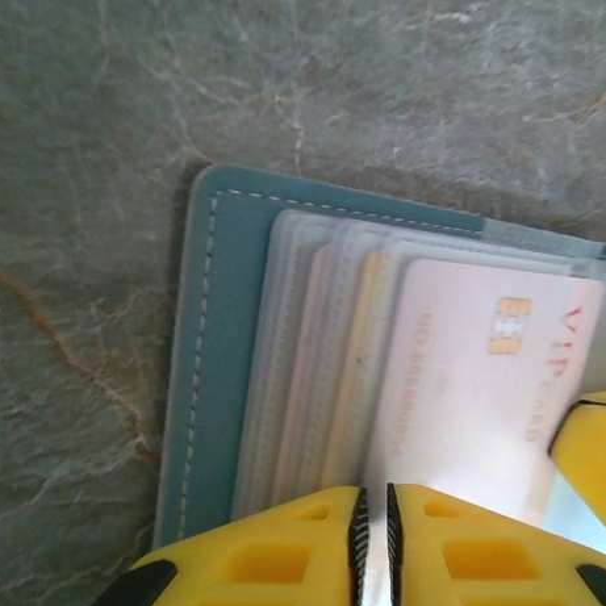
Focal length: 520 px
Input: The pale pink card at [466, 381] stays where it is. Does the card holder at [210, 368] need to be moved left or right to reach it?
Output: right
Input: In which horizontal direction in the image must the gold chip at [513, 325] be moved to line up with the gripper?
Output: left
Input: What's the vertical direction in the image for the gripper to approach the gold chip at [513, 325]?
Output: up
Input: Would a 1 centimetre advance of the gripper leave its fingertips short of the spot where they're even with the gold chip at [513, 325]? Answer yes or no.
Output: yes
